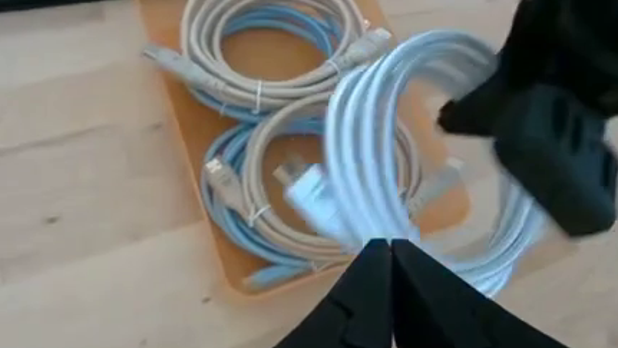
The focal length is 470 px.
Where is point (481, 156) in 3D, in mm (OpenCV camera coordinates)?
(167, -17, 437)

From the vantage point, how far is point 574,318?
397mm

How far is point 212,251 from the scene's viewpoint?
0.351 metres

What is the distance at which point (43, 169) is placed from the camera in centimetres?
34.5

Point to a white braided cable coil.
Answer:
(386,155)

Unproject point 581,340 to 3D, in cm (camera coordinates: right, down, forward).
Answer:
(24.1, 14.7, 39.1)

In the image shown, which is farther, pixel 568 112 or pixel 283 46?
pixel 283 46

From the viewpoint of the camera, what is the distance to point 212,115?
381 millimetres

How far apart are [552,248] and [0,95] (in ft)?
1.567

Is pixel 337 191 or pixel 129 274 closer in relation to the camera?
pixel 337 191

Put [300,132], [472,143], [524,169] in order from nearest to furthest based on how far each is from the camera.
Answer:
[524,169] < [300,132] < [472,143]

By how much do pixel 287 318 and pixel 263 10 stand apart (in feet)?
0.841

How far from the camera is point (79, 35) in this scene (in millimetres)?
386

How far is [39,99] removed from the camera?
1.186 ft

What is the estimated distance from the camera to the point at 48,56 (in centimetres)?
37.5

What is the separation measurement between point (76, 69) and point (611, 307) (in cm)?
50.9

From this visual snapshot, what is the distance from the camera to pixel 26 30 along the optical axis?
378 millimetres

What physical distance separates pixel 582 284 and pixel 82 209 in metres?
0.428
